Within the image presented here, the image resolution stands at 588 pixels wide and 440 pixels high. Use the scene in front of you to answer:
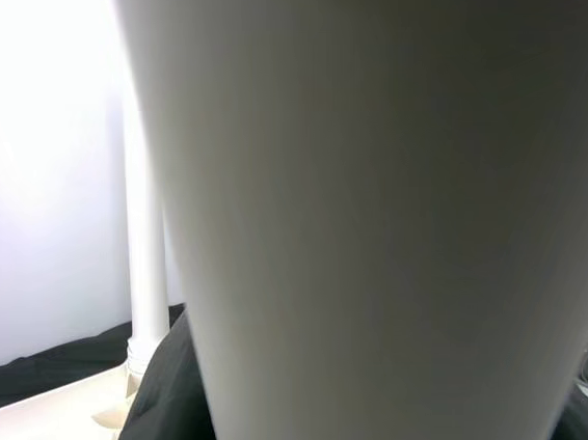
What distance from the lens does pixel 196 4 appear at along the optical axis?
0.156ft

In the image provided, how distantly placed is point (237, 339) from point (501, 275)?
36 millimetres

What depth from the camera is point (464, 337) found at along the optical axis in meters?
0.050

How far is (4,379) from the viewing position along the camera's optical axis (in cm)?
46.5

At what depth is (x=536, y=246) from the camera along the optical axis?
49 millimetres

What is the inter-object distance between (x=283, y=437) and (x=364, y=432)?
0.041 ft

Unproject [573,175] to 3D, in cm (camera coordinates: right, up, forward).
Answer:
(3.1, 0.5, 4.6)

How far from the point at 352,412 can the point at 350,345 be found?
0.011 meters

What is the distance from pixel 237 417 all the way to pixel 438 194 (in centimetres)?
4.6

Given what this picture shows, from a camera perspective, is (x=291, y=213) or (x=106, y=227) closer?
(x=291, y=213)

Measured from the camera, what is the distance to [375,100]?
43 millimetres

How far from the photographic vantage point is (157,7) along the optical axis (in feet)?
0.201

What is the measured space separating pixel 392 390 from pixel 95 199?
1.849 feet

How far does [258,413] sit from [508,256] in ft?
0.135

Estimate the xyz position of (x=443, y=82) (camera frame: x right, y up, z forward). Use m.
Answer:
(0.014, 0.013, 0.039)

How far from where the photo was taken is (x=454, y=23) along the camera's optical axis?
3.7cm

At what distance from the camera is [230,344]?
6.2 centimetres

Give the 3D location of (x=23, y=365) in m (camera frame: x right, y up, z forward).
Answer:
(-0.318, -0.172, 0.492)

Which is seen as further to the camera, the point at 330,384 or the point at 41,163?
the point at 41,163

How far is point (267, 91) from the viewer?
4.2 cm
